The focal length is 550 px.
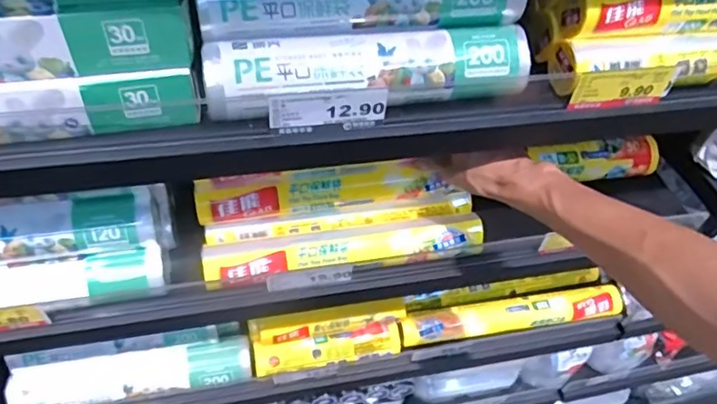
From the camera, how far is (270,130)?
43.2 cm

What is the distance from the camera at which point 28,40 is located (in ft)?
1.169

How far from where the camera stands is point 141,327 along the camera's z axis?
2.023ft

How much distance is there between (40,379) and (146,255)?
0.986ft

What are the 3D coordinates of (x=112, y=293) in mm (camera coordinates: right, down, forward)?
(-241, 89, 543)

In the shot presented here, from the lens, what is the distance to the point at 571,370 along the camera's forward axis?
103.2cm

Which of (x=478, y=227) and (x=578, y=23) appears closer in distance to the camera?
(x=578, y=23)

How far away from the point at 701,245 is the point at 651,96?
166 millimetres

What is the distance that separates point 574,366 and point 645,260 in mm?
703

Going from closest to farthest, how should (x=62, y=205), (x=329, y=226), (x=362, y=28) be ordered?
(x=362, y=28)
(x=62, y=205)
(x=329, y=226)

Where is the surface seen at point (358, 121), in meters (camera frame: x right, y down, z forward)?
(0.000, -0.064, 0.439)

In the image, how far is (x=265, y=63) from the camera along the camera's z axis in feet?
1.307

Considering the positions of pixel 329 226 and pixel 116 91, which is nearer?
pixel 116 91

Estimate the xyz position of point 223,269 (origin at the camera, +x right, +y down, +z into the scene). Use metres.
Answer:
(-0.138, 0.069, 0.567)

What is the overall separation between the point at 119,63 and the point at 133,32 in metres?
0.026

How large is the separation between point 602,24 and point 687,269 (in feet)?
0.669

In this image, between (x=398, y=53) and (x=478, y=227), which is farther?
(x=478, y=227)

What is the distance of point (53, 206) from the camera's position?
20.56 inches

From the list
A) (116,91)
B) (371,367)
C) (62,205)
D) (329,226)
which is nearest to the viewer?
(116,91)

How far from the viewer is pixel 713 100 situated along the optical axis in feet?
1.658

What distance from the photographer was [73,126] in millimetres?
400

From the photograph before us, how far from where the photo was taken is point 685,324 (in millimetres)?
379

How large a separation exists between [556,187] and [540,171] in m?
0.028
